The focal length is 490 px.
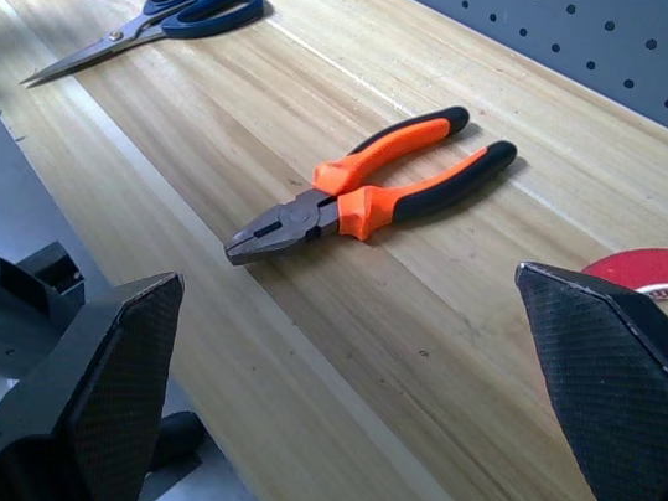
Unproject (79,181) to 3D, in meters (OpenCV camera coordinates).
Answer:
(-0.146, -0.040, 0.271)

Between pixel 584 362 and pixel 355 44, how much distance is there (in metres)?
0.321

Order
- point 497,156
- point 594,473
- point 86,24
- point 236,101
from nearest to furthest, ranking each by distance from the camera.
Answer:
point 594,473 → point 497,156 → point 236,101 → point 86,24

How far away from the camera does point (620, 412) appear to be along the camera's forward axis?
0.073 meters

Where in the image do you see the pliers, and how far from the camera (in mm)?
[373,195], 242 mm

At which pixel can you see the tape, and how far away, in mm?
[656, 268], 221 mm

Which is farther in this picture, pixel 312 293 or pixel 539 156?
pixel 539 156

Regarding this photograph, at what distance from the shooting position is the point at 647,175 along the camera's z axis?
0.878 feet

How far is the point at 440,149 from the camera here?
28.4 cm

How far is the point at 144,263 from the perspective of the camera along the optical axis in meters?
0.235

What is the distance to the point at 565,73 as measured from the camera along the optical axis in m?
0.330

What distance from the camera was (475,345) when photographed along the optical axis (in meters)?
0.207

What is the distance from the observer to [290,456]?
7.14 inches

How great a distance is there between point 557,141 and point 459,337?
5.72 inches

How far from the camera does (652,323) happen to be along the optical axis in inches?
2.87

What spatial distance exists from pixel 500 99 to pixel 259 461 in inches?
10.01

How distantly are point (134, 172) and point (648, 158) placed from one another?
11.36 inches

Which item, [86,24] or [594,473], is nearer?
[594,473]

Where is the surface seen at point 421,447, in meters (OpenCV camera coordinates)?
(0.033, 0.073, 0.182)
